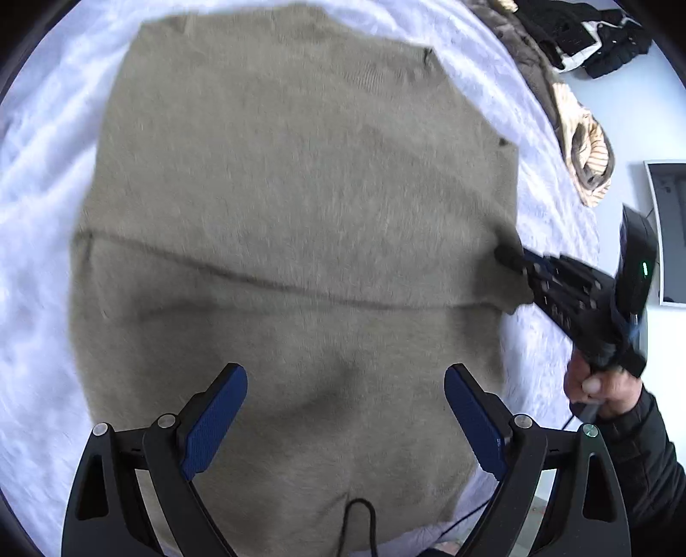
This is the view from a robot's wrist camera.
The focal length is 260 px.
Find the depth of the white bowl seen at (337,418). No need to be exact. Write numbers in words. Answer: Not in the image
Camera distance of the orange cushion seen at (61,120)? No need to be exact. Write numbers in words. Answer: No orange cushion in this image
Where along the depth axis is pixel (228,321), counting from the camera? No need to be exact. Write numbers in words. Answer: Sixteen centimetres
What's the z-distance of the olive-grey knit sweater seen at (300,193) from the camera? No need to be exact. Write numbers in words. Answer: Seventeen centimetres
